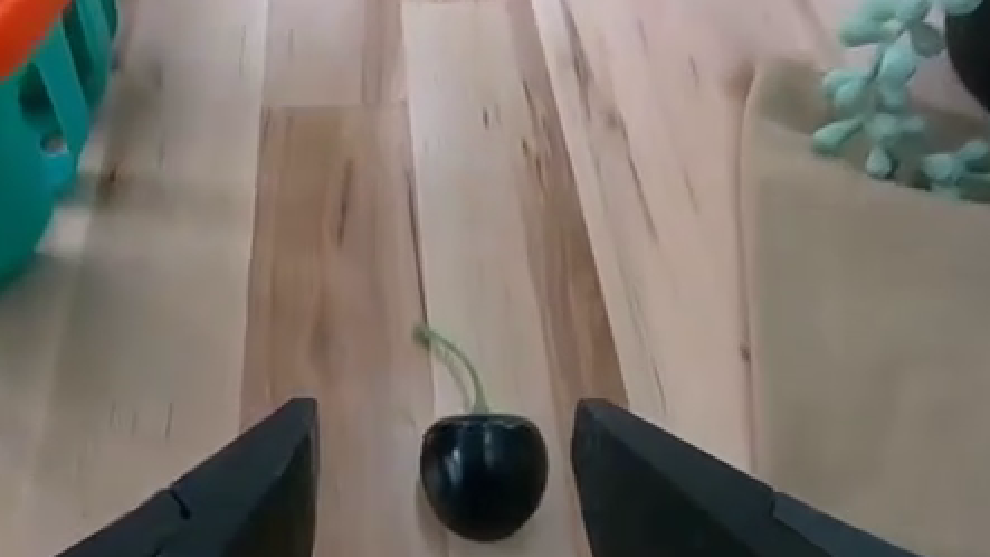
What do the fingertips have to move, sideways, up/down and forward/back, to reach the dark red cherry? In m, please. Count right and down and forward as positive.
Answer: [0.007, 0.021, 0.022]
